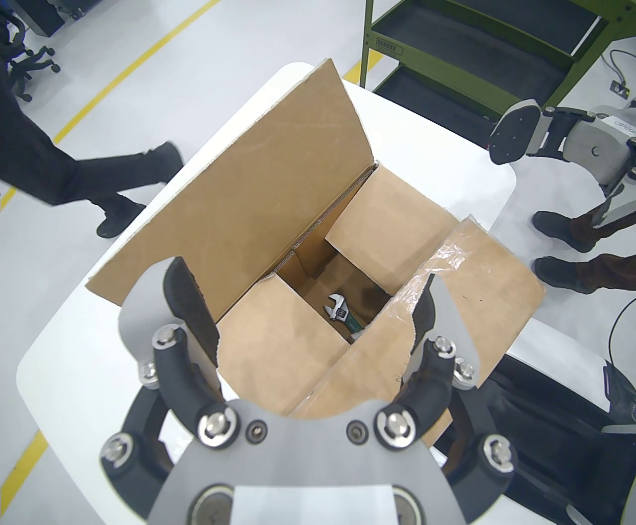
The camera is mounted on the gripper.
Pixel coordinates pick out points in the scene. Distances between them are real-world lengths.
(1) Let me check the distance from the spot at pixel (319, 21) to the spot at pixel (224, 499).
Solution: That's roughly 231.6 cm.
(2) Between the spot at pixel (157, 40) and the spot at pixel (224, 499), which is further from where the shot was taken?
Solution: It's the spot at pixel (157, 40).
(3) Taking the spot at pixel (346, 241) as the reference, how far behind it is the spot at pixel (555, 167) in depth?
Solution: 73.3 cm more distance.
